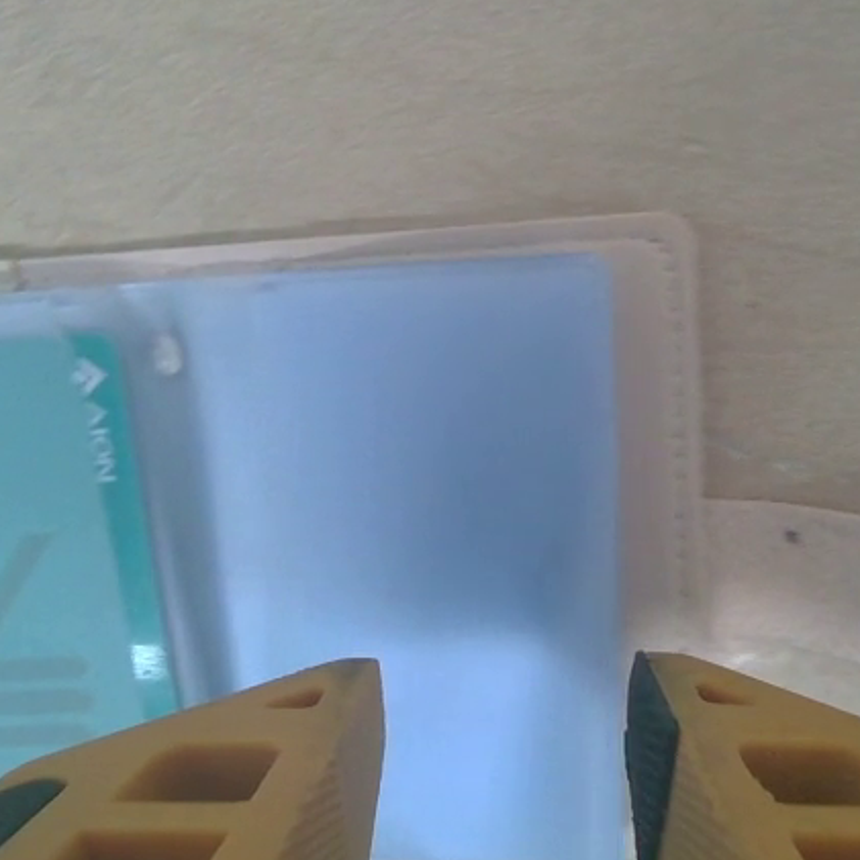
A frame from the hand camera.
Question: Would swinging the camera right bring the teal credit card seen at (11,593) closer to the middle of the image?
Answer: No.

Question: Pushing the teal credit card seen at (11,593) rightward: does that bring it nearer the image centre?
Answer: Yes.

